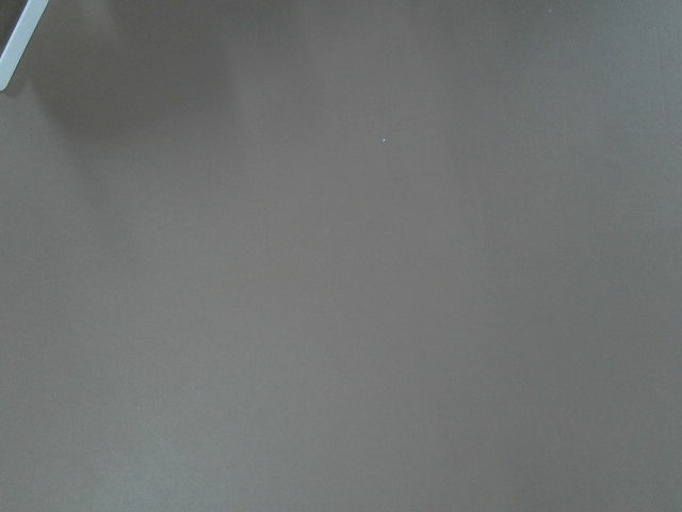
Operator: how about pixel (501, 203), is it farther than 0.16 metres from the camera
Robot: Yes
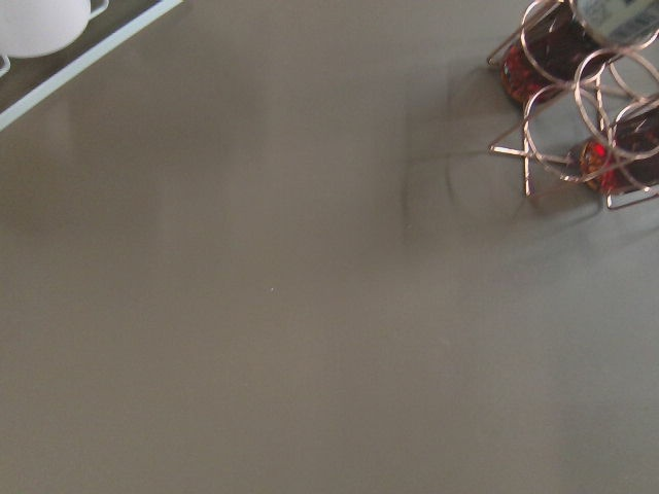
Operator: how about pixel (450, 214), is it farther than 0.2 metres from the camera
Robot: Yes
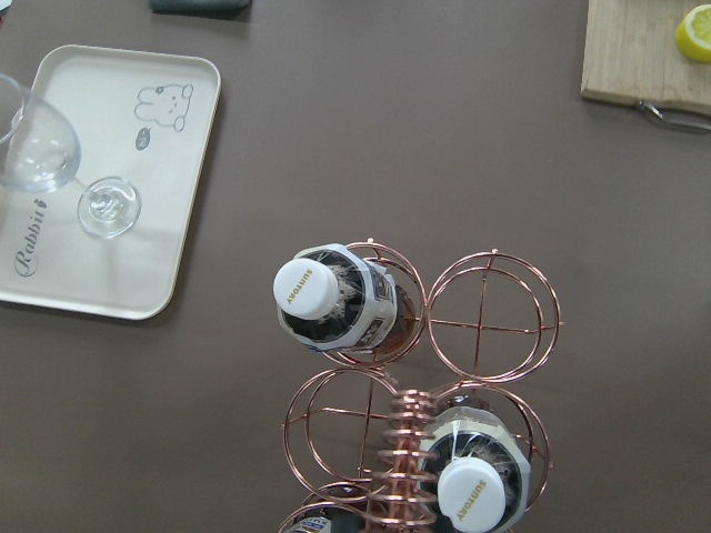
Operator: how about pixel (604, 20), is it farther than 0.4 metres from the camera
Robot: Yes
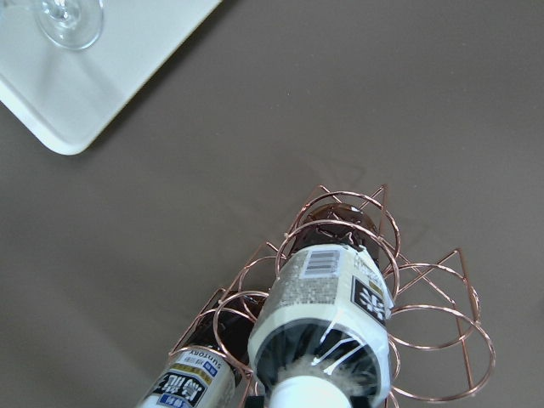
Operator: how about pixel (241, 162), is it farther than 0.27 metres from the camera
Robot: Yes
